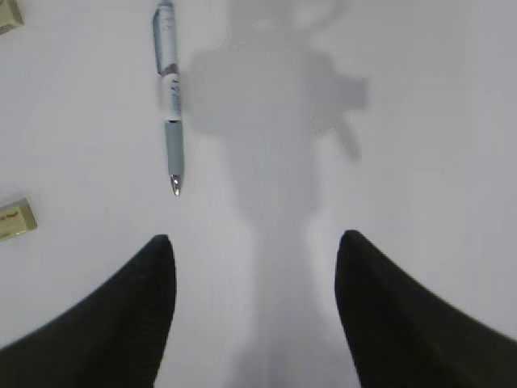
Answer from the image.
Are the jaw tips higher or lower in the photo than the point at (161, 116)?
Lower.
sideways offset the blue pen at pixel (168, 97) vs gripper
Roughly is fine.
6 centimetres left.
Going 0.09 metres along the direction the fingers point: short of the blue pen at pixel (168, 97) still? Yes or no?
Yes.
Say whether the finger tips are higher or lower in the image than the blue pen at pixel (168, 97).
Lower.
